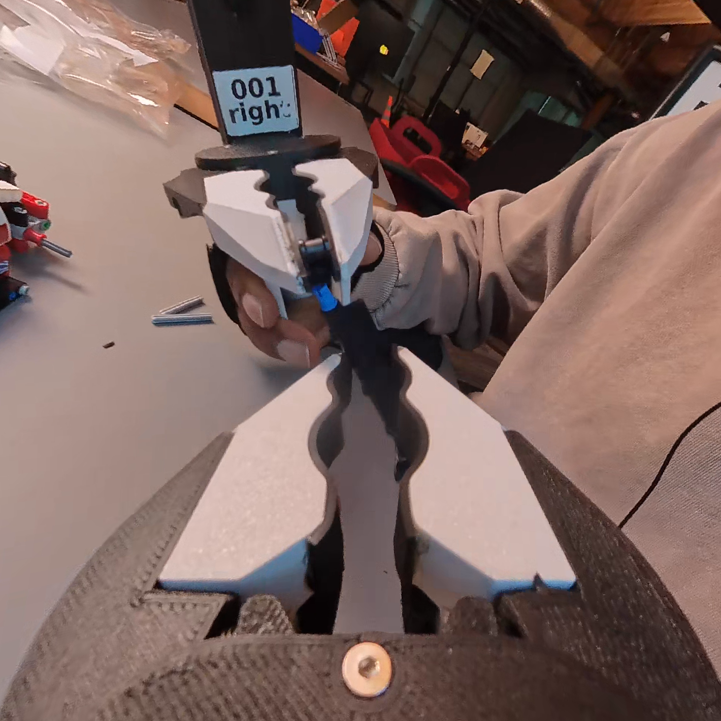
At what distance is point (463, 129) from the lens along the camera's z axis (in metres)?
4.698

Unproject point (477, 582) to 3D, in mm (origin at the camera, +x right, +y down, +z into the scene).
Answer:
(19, 35, 62)

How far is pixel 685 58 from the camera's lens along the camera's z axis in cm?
471.8

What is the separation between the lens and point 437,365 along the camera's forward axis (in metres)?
0.380

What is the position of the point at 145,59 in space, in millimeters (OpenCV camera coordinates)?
(-240, -333, 493)

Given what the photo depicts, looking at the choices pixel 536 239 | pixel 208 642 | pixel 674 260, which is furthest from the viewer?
pixel 536 239

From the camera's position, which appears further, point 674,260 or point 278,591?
point 674,260

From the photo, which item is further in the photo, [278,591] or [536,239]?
[536,239]

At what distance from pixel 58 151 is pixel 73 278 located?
0.573ft

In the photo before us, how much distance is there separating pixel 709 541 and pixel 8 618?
0.867 ft

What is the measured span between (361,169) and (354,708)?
177mm

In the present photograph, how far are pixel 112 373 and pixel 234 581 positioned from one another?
0.614ft

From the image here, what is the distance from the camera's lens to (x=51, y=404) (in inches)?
7.26

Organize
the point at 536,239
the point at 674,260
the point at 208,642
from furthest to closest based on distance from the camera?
the point at 536,239 > the point at 674,260 > the point at 208,642

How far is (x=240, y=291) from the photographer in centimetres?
16.4

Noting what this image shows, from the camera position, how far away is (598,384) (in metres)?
0.235

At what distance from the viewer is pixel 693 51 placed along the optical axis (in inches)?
182.73

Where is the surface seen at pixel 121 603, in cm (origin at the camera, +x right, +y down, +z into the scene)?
(-3.5, 3.6, 5.9)

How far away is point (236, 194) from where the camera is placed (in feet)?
0.519

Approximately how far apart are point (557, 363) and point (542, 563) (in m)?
0.231

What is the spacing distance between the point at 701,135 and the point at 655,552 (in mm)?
254

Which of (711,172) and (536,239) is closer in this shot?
(711,172)

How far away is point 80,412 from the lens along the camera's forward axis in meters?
0.189
